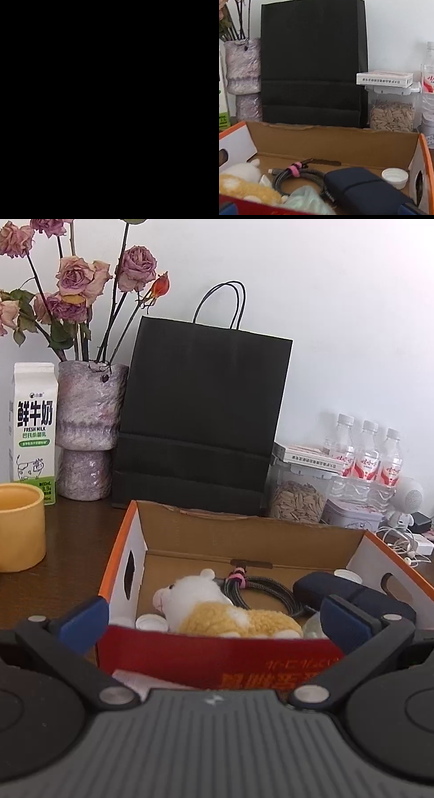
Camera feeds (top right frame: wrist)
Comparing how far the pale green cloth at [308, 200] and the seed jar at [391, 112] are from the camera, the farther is the seed jar.
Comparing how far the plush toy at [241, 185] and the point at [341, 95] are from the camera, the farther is the point at [341, 95].
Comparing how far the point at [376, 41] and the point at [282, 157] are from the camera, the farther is the point at [376, 41].
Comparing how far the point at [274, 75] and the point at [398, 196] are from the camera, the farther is the point at [274, 75].
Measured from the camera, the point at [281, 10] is 0.565 metres away.
